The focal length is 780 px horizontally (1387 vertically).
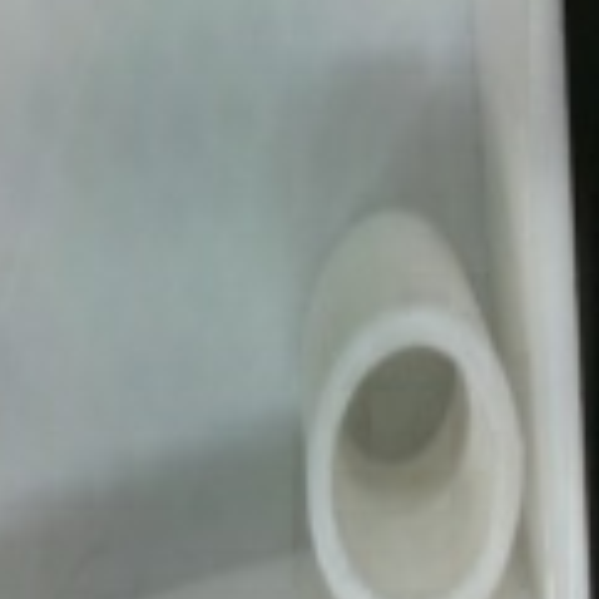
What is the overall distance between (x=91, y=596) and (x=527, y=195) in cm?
9.4

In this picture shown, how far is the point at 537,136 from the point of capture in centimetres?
13.8

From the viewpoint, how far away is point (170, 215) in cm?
14.3

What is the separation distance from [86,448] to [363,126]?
64 millimetres

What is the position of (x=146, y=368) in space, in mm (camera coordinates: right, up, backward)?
(-29, -8, -149)

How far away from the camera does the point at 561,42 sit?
0.466ft

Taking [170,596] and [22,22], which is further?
[170,596]

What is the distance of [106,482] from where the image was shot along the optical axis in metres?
0.15

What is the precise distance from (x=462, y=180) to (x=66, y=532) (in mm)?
86

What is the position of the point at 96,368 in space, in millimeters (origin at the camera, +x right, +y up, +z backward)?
(-39, -8, -148)

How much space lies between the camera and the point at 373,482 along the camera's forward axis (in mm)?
150

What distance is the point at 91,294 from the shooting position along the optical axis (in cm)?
14.5

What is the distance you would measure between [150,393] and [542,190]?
0.07 m

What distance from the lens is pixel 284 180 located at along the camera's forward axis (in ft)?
0.47

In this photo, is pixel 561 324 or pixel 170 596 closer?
pixel 561 324

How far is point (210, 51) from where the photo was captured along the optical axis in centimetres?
13.8

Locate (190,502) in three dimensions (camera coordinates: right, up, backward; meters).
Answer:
(-0.022, -0.023, -0.155)

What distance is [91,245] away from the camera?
5.66 inches

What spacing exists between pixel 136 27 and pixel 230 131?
0.02 metres

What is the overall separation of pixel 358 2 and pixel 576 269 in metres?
0.05
